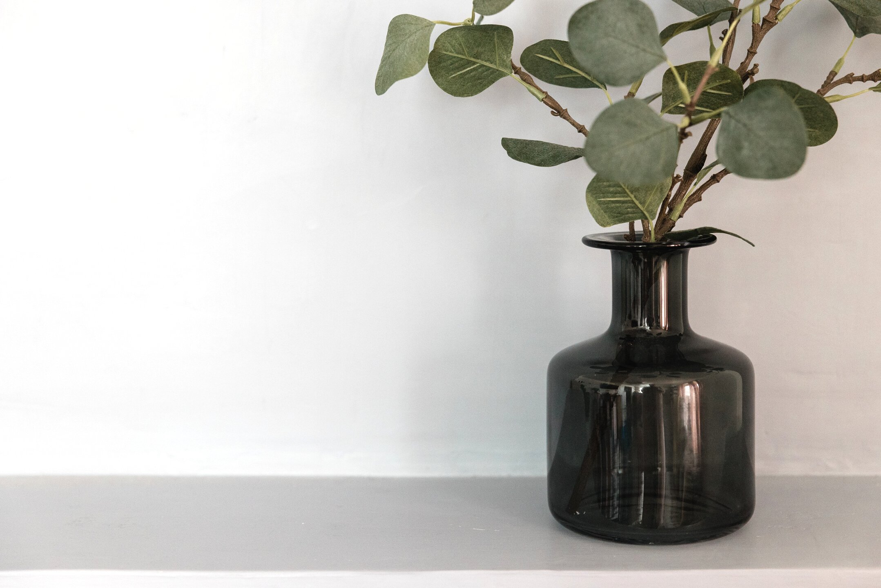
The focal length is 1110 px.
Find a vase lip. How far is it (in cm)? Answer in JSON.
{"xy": [643, 246], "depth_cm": 78.0}
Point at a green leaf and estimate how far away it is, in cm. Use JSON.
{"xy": [632, 144], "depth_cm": 64.5}
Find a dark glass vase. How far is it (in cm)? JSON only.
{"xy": [651, 413], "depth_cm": 77.3}
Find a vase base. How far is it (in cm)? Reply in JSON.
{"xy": [651, 533], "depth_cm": 77.7}
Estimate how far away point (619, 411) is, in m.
0.778
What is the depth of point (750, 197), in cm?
93.3
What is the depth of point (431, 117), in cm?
94.1
